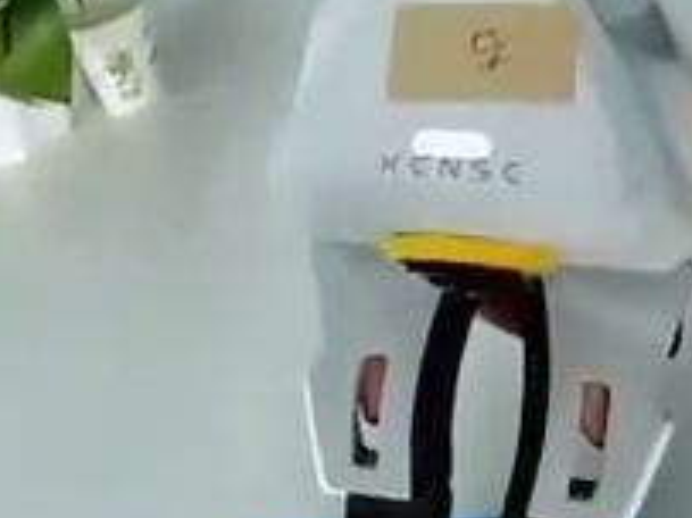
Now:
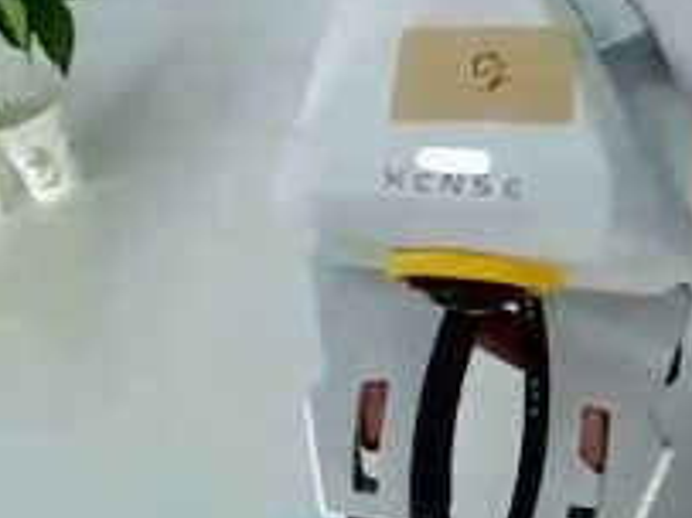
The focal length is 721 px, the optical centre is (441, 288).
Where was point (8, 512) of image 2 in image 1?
[123, 452]
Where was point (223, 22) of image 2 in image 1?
out of view
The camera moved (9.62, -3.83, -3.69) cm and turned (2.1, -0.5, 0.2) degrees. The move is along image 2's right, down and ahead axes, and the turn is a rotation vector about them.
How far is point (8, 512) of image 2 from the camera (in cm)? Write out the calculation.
In image 1: (123, 452)
Lens distortion: too large to triangulate
Estimated depth ~ 32.2 cm
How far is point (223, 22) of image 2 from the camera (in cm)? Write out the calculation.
In image 1: out of view, so can't triangulate
Estimated depth ~ 78.9 cm
